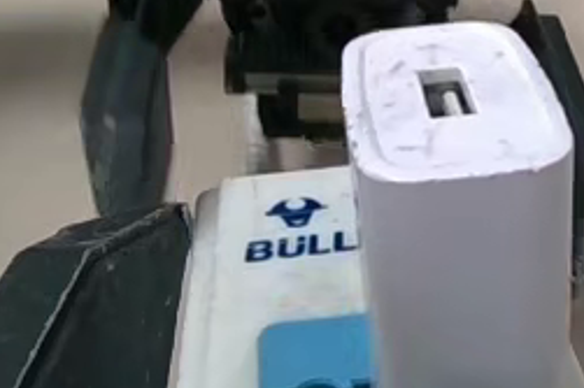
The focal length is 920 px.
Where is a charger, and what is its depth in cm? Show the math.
Position in the image: (461, 261)
Endpoints: (364, 271), (570, 248)
Size in the image = √((570 − 364)² + (271 − 248)²) = 207 px
Real size ≈ 2.1 cm
Depth = focal length × real size ÷ size in the image = 920 × 2.1 ÷ 207 = 9.3 cm
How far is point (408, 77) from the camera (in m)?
0.110
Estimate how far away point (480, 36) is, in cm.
12.4
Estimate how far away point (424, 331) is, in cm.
9.4
